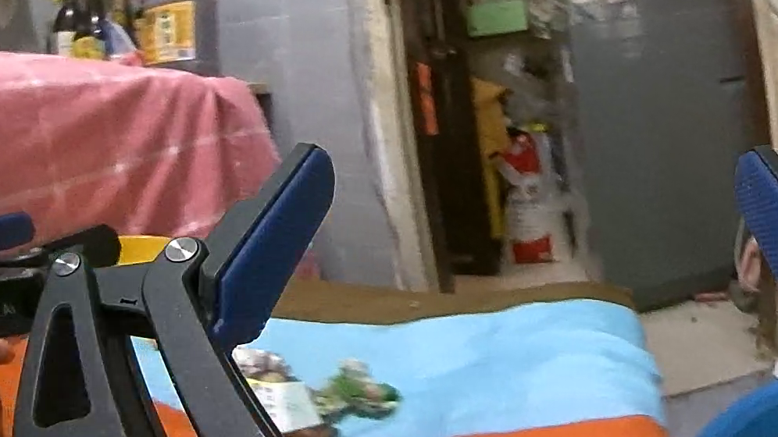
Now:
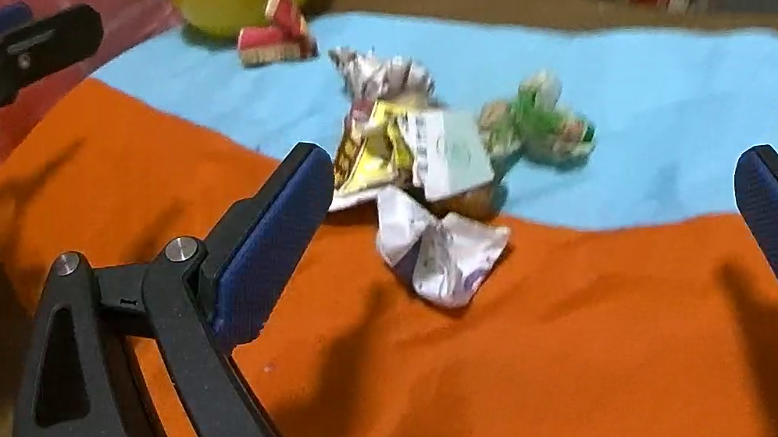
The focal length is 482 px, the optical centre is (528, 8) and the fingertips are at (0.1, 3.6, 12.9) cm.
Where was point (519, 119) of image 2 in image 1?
[339, 389]
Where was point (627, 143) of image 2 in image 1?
[424, 398]
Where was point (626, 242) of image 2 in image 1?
out of view
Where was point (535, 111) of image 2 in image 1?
[346, 383]
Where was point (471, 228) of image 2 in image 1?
out of view
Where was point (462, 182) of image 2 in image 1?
[299, 424]
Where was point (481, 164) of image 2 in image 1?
[312, 415]
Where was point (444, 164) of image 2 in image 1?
[286, 414]
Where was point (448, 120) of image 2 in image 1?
[290, 389]
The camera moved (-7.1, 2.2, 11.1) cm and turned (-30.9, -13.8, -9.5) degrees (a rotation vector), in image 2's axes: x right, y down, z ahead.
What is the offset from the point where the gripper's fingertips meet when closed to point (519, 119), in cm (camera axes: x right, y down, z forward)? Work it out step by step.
Match in image 1: (339, 389)
Lens distortion: too large to triangulate
Depth by eye ≈ 20.2 cm
Right of the camera = (x - centre x) × depth / focal length = (519 - 528) × 20.2 / 482 = -0.4 cm
Down from the camera = (y - centre y) × depth / focal length = (119 - 8) × 20.2 / 482 = 4.7 cm
Offset = (right, down, depth) - fingertips = (-0.4, 4.7, 20.2) - (0.1, 3.6, 12.9) = (-0.5, 1.1, 7.3) cm
Is that point where the fingertips would close? no
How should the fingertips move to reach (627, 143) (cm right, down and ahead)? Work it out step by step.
Match in image 1: (424, 398)
Lens distortion: too large to triangulate
Depth by eye ≈ 21.1 cm
Right of the camera ≈ 4.6 cm
Down from the camera ≈ 6.2 cm
Offset = (right, down, depth) - fingertips = (4.6, 6.2, 21.1) - (0.1, 3.6, 12.9) = (4.5, 2.6, 8.2) cm
Is that point where the fingertips would close? no
